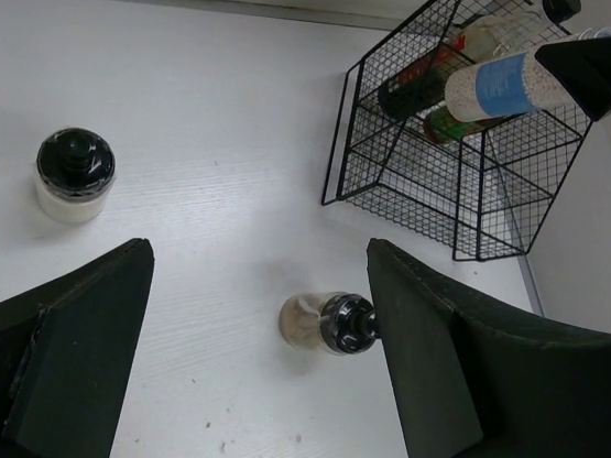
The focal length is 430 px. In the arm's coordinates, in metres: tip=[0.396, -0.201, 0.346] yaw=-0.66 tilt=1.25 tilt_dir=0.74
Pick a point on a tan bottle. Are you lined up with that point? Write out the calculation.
Tan bottle: pixel (328, 322)
Going straight down, the gripper lands at: (124, 309)
Gap right in the image: about 0.177 m
Gap up in the image: about -0.013 m
Image right, in the arm's axes = (cos(yaw), sin(yaw)) = (cos(-0.66), sin(-0.66)) = (0.790, -0.613)
Image up, in the arm's axes = (-sin(yaw), cos(yaw)) = (0.613, 0.790)
Move = gap right * image right + gap up * image up = 0.177 * (0.790, -0.613) + (-0.013) * (0.613, 0.790) = (0.132, -0.119) m
Goal = tip + move = (0.396, -0.201) + (0.132, -0.119) = (0.528, -0.320) m
Length of the move = sqrt(0.132^2 + (-0.119)^2) = 0.178 m
Lined up (within 0.02 m)? 0.178 >= 0.02, so no
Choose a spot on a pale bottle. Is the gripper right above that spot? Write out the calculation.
Pale bottle: pixel (76, 175)
Going straight down, the gripper lands at: (124, 309)
Gap right in the image: about -0.061 m
Gap up in the image: about 0.093 m
Image right, in the arm's axes = (cos(yaw), sin(yaw)) = (cos(-0.66), sin(-0.66)) = (0.790, -0.613)
Image up, in the arm's axes = (-sin(yaw), cos(yaw)) = (0.613, 0.790)
Move = gap right * image right + gap up * image up = -0.061 * (0.790, -0.613) + 0.093 * (0.613, 0.790) = (0.009, 0.111) m
Goal = tip + move = (0.396, -0.201) + (0.009, 0.111) = (0.405, -0.090) m
Length of the move = sqrt(0.009^2 + 0.111^2) = 0.111 m
Lined up (within 0.02 m)? 0.111 >= 0.02, so no
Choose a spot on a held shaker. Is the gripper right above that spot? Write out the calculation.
Held shaker: pixel (499, 87)
Going straight down, the gripper lands at: (124, 309)
Gap right in the image: about 0.290 m
Gap up in the image: about 0.199 m
Image right, in the arm's axes = (cos(yaw), sin(yaw)) = (cos(-0.66), sin(-0.66)) = (0.790, -0.613)
Image up, in the arm's axes = (-sin(yaw), cos(yaw)) = (0.613, 0.790)
Move = gap right * image right + gap up * image up = 0.290 * (0.790, -0.613) + 0.199 * (0.613, 0.790) = (0.351, -0.021) m
Goal = tip + move = (0.396, -0.201) + (0.351, -0.021) = (0.747, -0.222) m
Length of the move = sqrt(0.351^2 + (-0.021)^2) = 0.352 m
Lined up (within 0.02 m)? 0.352 >= 0.02, so no
